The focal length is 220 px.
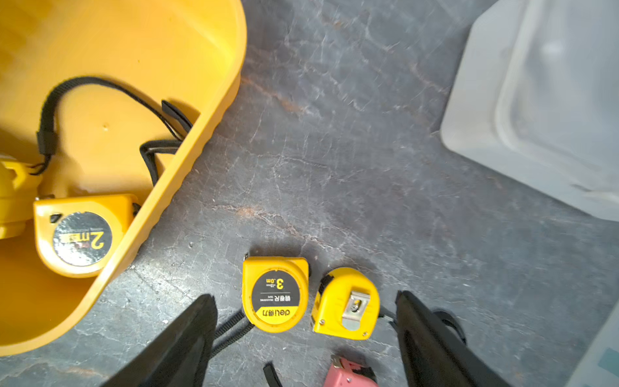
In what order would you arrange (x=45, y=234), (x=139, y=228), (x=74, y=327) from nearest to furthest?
(x=139, y=228) < (x=45, y=234) < (x=74, y=327)

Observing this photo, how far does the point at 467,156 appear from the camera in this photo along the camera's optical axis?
0.772ft

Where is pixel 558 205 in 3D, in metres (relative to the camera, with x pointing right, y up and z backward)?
(0.302, -0.014, -0.275)

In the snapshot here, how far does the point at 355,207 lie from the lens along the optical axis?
22.4cm

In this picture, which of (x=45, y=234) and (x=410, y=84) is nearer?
(x=45, y=234)

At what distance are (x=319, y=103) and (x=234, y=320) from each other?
20.5 cm

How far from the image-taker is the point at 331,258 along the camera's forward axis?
0.222 metres

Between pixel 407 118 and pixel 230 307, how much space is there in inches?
9.68

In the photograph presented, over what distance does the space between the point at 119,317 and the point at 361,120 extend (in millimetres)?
273

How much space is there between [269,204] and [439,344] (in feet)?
0.533

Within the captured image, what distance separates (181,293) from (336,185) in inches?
6.63

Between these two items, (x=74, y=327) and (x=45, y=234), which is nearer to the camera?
(x=45, y=234)

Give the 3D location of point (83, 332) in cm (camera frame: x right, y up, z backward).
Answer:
(-18.8, -10.7, -18.1)

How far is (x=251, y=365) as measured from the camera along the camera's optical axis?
211 millimetres

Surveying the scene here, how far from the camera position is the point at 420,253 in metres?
0.241

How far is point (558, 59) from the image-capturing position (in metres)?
0.145

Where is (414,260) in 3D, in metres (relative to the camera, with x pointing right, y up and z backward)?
(0.111, -0.066, -0.240)

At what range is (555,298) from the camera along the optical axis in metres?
0.281

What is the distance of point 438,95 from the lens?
0.236 meters

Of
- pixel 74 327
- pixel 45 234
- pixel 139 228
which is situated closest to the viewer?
pixel 139 228

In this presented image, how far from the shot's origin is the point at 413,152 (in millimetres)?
233

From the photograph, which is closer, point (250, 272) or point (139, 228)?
point (139, 228)

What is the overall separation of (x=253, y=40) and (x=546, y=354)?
0.470 metres
